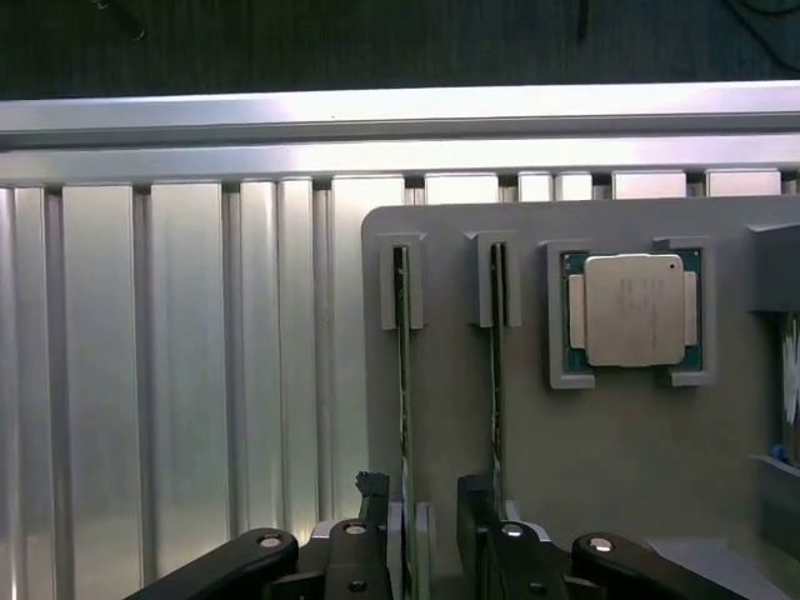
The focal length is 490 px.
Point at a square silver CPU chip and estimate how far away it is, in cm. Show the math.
Pixel: (634, 290)
Endpoints: (633, 254), (635, 366)
Size in the image = √((635 − 633)² + (366 − 254)²) = 112 px
Real size ≈ 4.3 cm
Depth = focal length × real size ÷ size in the image = 490 × 4.3 ÷ 112 = 18.8 cm
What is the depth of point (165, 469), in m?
0.215
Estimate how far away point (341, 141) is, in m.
0.215
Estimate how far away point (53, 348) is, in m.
0.216
